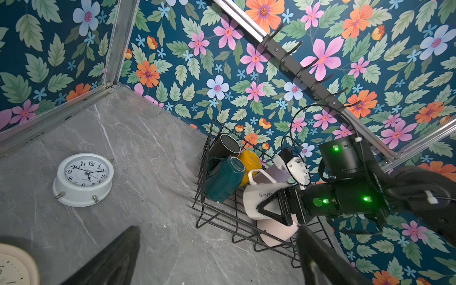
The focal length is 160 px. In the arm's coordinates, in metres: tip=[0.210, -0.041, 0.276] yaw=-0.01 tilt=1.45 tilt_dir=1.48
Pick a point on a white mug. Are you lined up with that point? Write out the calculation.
White mug: at (256, 199)
Where the gripper would land, going straight down: below the picture
Gap right in the picture ≈ 0.205 m
Gap up in the picture ≈ 0.196 m
Picture right, in the arm's axes = (cos(yaw), sin(yaw)) = (cos(-0.01), sin(-0.01)) = (1.000, -0.010)
Picture up, in the arm's axes = (-sin(yaw), cos(yaw)) = (0.010, 1.000)
Move = gap right * picture right + gap up * picture up = 0.205 * (1.000, -0.010) + 0.196 * (0.010, 1.000) = (0.207, 0.194) m
Goal = tip + move = (0.210, -0.041) + (0.207, 0.194) = (0.417, 0.153) m
Distance to move = sqrt(0.207^2 + 0.194^2) = 0.284 m
Lined up (within 0.02 m)? 0.284 >= 0.02, so no
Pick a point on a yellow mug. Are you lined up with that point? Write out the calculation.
Yellow mug: at (249, 160)
Where the gripper would land, going straight down: below the picture
Gap right in the picture ≈ 0.211 m
Gap up in the picture ≈ 0.337 m
Picture right, in the arm's axes = (cos(yaw), sin(yaw)) = (cos(-0.01), sin(-0.01)) = (1.000, -0.010)
Picture up, in the arm's axes = (-sin(yaw), cos(yaw)) = (0.010, 1.000)
Move = gap right * picture right + gap up * picture up = 0.211 * (1.000, -0.010) + 0.337 * (0.010, 1.000) = (0.214, 0.335) m
Goal = tip + move = (0.210, -0.041) + (0.214, 0.335) = (0.424, 0.294) m
Distance to move = sqrt(0.214^2 + 0.335^2) = 0.398 m
Lined up (within 0.02 m)? 0.398 >= 0.02, so no
